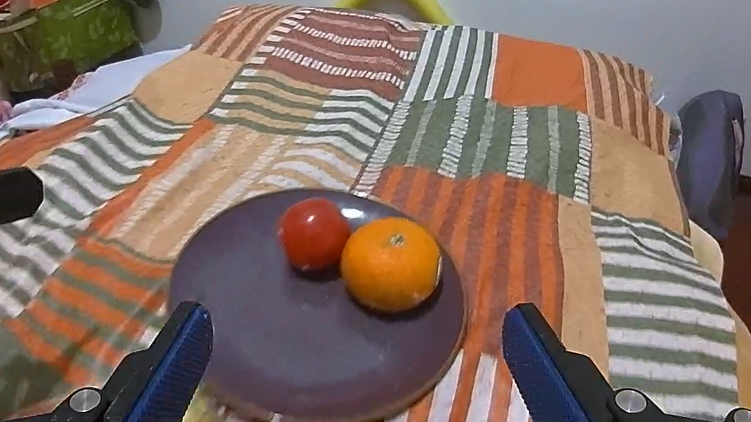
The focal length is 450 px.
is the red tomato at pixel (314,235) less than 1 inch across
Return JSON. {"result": false}
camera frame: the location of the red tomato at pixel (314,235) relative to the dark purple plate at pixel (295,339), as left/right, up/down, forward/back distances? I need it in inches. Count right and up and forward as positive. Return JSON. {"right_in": 0.4, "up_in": 2.5, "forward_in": 0.9}
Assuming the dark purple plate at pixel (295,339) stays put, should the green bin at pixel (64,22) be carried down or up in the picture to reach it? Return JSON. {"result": "down"}
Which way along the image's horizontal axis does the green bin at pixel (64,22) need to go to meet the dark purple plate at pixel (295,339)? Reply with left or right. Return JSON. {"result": "right"}
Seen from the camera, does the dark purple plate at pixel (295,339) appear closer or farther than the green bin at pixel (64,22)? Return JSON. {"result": "closer"}
